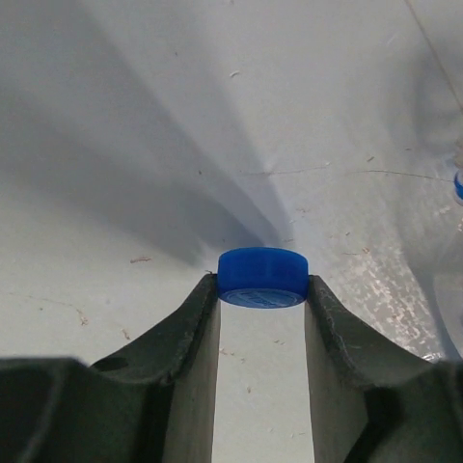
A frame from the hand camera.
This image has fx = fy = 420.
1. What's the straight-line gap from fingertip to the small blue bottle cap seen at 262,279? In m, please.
0.023 m
